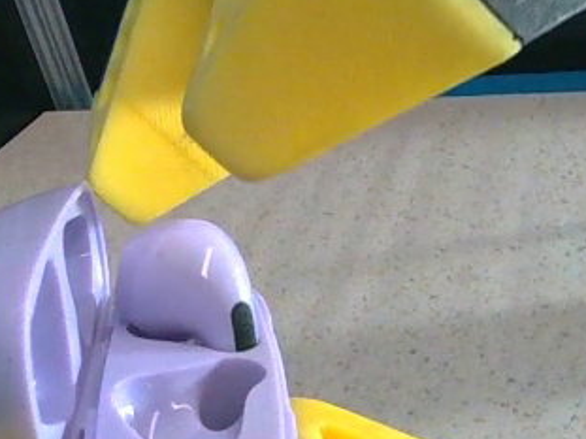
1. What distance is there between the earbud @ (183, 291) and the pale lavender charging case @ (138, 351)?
0.9 cm
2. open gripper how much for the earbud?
1.6 cm
